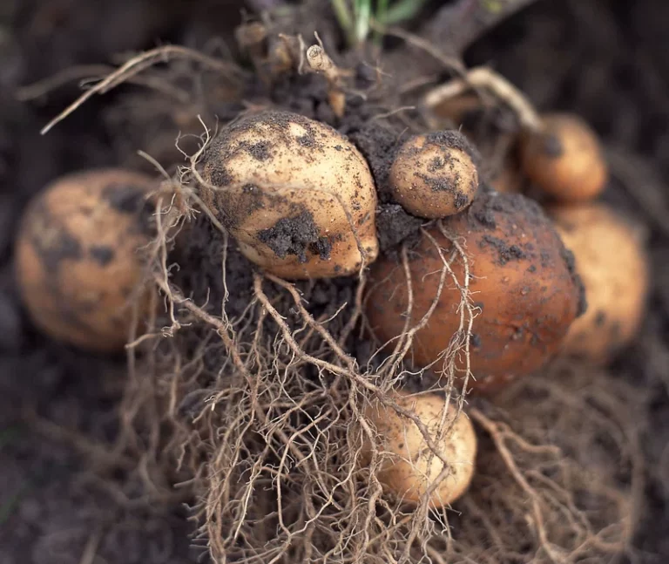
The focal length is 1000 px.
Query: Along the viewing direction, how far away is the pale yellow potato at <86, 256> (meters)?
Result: approx. 0.368 m
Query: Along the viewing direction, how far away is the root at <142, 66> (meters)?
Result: approx. 0.341 m
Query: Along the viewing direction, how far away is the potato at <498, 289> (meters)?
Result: approx. 0.320 m
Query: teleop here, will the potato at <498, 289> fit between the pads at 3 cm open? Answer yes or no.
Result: no
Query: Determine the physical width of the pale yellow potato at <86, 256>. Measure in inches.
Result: approx. 2.6 in
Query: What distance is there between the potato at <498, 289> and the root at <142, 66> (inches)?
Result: approx. 5.6 in
